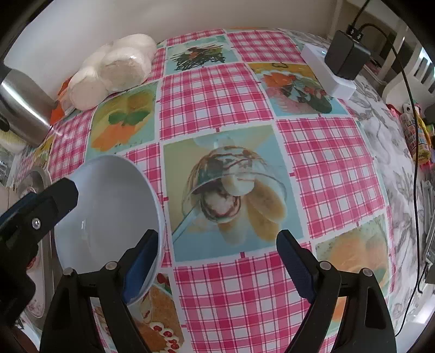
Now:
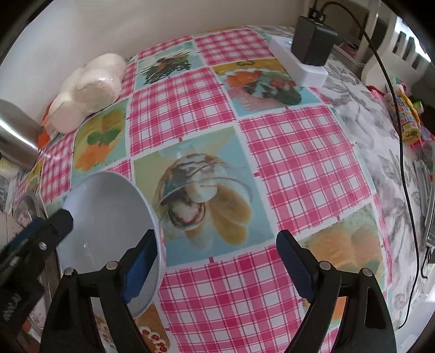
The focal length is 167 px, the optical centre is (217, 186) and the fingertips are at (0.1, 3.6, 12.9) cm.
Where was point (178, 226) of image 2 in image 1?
[211, 218]
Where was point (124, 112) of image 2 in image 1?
[154, 95]
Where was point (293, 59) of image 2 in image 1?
[326, 69]
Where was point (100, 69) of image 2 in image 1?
[131, 47]
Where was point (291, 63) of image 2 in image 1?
[323, 73]
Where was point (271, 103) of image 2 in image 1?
[305, 108]
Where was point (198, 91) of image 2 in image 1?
[236, 85]
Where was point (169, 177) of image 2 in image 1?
[204, 167]
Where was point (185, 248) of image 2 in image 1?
[216, 241]
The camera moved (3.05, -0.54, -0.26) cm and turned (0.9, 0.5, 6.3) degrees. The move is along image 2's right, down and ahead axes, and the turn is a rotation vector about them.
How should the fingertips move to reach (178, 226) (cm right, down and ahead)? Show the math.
Same point in image 1: (211, 218)
Lens distortion: small
With the camera's turn undone = (211, 218) rotated by (-0.9, -0.5, -6.3) degrees = (213, 221)
Shift in x = 213 − 178 = 35 px
Pixels from centre = 213 − 217 = -4 px
Depth = (focal length × move right − pixels from centre × move ahead) / shift = (167 × 3.05 − (-4) × (-0.26)) / 35 = (509.35 − 1.04) / 35 = 508.31 / 35 = 14.5 cm
Right of the camera ≈ -3.5 cm
Down from the camera ≈ 3.6 cm
Offset = (right, down, depth) − fingertips = (-3.5, 3.6, 14.5) − (0.1, 3.6, 12.9) = (-3.6, 0.0, 1.6) cm
Is that point where the fingertips would close? no
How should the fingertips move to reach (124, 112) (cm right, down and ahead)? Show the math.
Same point in image 1: (154, 95)
Lens distortion: too large to triangulate
Depth by eye ≈ 18.8 cm
Right of the camera ≈ -12.7 cm
Down from the camera ≈ -10.1 cm
Offset = (right, down, depth) − fingertips = (-12.7, -10.1, 18.8) − (0.1, 3.6, 12.9) = (-12.8, -13.7, 5.9) cm
Is that point where the fingertips would close? no
